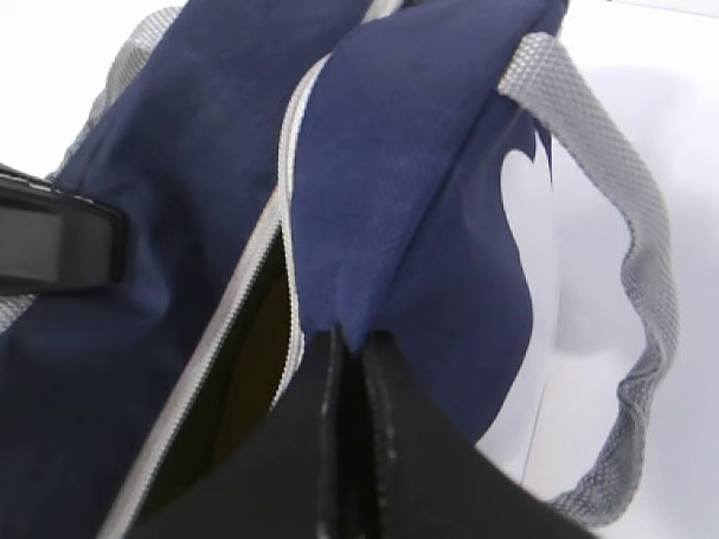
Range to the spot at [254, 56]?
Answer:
Maybe 6.3 in.
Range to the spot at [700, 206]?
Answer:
Maybe 14.2 in.
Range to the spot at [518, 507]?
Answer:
Maybe 2.5 in.
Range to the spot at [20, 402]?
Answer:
Maybe 5.6 in.
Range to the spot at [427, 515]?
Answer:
Maybe 2.4 in.
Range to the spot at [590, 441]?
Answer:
Maybe 12.0 in.
